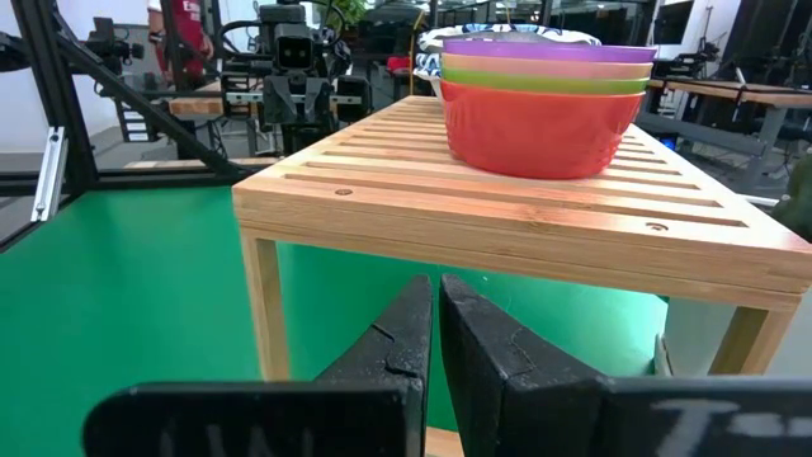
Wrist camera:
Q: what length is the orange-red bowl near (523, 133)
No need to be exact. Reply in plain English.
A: 9 centimeters or so.
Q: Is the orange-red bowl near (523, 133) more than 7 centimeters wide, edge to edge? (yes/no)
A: no
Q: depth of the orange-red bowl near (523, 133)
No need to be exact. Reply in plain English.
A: It's about 20 centimeters away.
